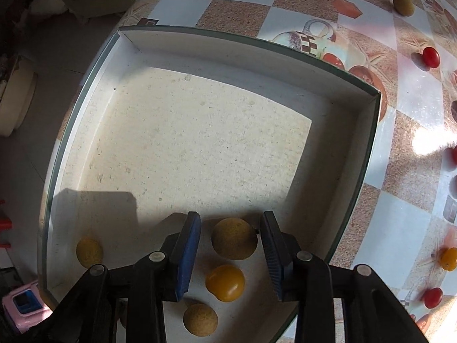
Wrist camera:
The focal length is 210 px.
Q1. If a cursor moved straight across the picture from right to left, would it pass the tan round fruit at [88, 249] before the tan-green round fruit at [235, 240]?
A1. no

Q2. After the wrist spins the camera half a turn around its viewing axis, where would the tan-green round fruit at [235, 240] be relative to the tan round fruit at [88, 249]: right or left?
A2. left

